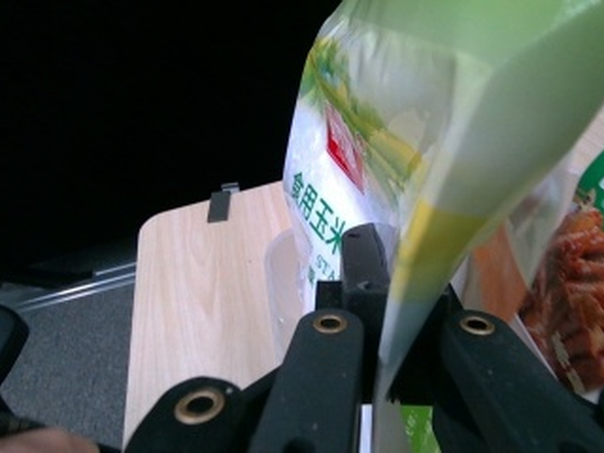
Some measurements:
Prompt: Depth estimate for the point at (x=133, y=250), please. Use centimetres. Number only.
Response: 132.4

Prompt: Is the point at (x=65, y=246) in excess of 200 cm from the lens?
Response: No.

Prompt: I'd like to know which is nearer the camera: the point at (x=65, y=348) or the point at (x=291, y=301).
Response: point at (x=291, y=301)

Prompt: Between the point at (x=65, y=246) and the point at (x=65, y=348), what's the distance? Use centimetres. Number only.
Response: 27.9

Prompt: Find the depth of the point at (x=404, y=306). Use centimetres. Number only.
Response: 7.2

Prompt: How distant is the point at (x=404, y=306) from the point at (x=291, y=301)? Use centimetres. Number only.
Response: 22.6

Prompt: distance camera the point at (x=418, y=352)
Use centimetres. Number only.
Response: 7.8

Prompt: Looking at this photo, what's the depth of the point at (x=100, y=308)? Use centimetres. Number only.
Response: 121.8

